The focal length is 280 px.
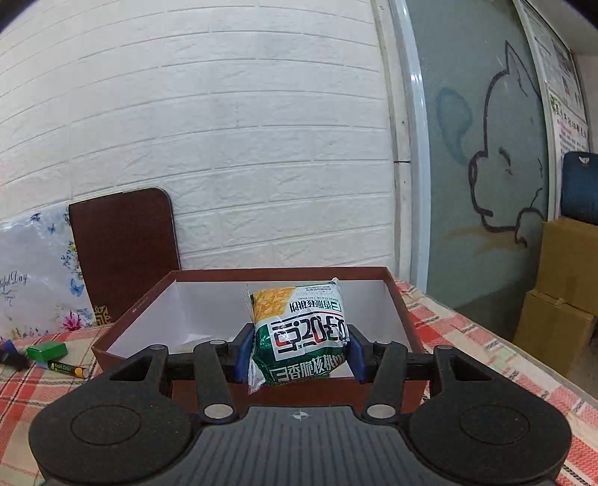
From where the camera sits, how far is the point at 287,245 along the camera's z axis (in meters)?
0.553

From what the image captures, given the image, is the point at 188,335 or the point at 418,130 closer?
the point at 188,335

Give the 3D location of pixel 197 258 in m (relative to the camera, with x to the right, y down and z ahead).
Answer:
(-0.200, -0.010, 0.499)

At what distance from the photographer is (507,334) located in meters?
0.944

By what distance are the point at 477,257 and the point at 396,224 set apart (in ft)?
1.131

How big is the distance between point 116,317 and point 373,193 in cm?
60.0

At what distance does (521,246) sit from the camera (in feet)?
2.715

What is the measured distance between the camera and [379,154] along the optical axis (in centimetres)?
56.8

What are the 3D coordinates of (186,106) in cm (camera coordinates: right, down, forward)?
(-21.5, -29.0, 41.8)

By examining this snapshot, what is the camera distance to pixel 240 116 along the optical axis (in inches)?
18.01

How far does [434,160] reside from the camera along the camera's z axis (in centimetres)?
59.2

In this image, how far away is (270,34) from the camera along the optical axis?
0.423 meters

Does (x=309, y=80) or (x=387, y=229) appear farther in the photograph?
(x=387, y=229)

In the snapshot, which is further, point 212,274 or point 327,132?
point 327,132

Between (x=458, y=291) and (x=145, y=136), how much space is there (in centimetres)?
88.0

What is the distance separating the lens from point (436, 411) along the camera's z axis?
53 mm

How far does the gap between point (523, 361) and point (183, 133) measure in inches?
24.91

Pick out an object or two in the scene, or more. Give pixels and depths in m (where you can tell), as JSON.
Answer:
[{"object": "brown box", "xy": [392, 295], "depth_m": 0.284}, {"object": "checked cloth", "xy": [44, 388]}, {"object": "marker", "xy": [67, 368]}, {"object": "green block", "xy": [46, 351]}]
